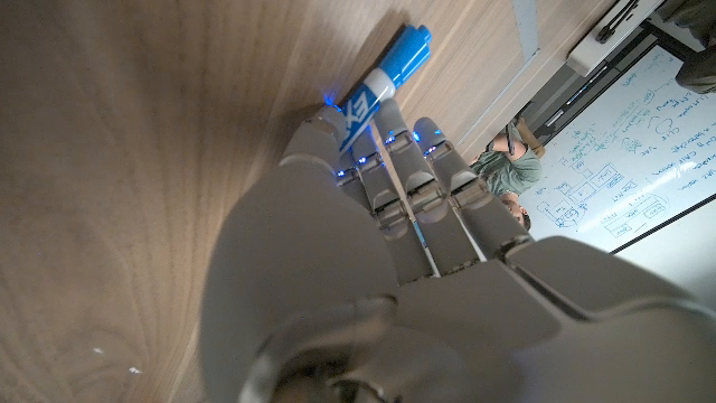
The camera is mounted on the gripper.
> What depth does the camera see pixel (573, 222) at?
Options: 1.21m | 1.75m | 2.52m
1.75m
> Quick one: depth of pixel (611, 176)?
Options: 2.62m | 1.62m
1.62m
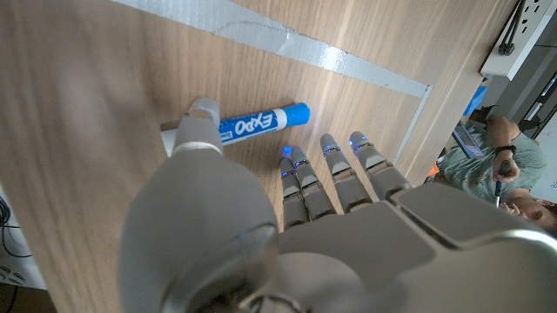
> What depth does the camera see pixel (233, 126) at?
Options: 0.06m | 0.12m
0.12m
